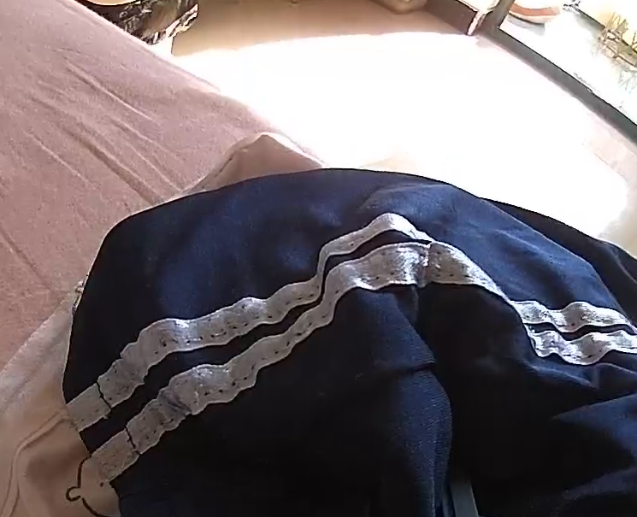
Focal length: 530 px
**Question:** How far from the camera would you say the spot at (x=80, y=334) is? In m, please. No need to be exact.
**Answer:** 0.14 meters

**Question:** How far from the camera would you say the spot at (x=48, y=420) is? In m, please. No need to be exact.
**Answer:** 0.15 meters

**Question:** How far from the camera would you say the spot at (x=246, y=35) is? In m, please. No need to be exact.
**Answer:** 1.25 meters

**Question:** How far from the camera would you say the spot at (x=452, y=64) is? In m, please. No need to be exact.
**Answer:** 1.44 meters

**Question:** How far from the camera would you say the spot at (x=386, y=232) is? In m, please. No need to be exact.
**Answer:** 0.13 meters

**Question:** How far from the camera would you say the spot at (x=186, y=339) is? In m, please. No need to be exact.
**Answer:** 0.13 meters

